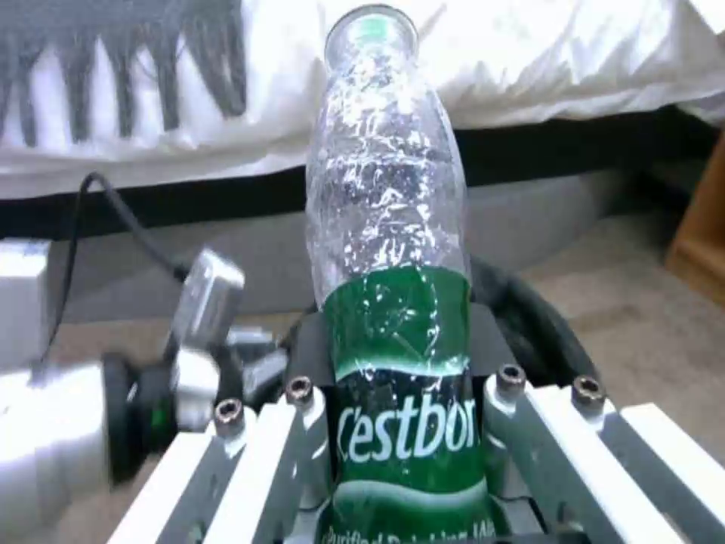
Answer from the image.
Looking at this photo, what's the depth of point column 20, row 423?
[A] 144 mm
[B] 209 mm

B

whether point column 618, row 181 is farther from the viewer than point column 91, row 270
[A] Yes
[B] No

A

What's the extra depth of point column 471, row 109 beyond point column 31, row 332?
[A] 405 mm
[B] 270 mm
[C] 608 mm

A

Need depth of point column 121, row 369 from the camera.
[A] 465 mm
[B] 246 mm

B

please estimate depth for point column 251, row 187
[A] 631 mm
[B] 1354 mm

A

